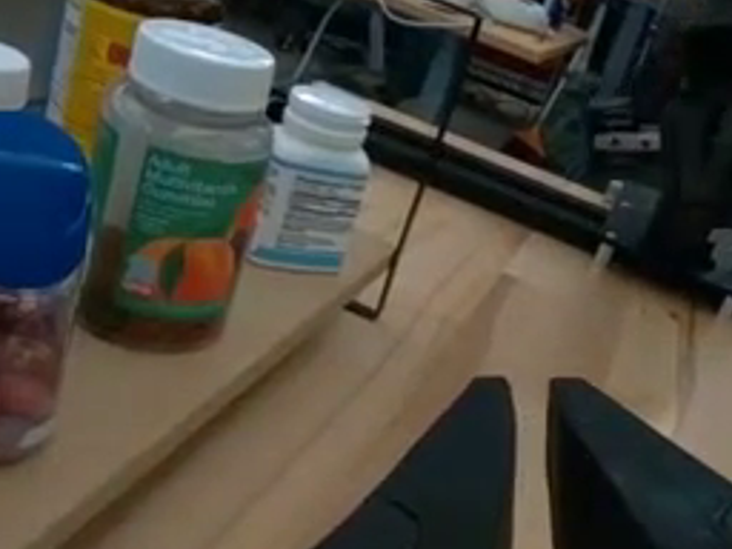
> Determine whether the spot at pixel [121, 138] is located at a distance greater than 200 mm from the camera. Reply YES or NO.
YES
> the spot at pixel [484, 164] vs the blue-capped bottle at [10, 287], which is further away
the spot at pixel [484, 164]
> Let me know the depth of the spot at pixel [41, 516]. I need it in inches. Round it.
11 in
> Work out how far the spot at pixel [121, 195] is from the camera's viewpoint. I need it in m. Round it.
0.35 m
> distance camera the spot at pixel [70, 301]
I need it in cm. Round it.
27 cm
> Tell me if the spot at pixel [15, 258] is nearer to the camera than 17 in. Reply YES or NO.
YES
